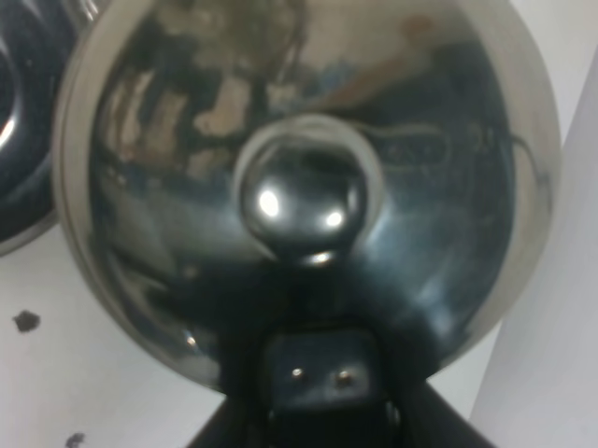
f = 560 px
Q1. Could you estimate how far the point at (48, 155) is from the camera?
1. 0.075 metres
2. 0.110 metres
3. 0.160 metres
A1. 3

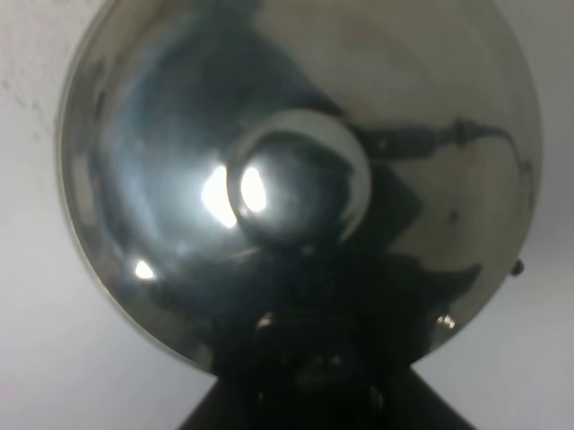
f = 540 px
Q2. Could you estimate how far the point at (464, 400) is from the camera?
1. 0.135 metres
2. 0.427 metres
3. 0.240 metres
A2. 3

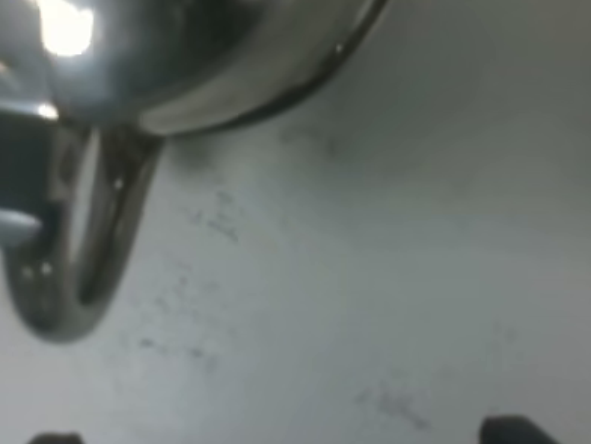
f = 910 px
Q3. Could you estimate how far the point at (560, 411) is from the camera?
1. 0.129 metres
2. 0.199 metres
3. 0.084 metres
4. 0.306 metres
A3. 2

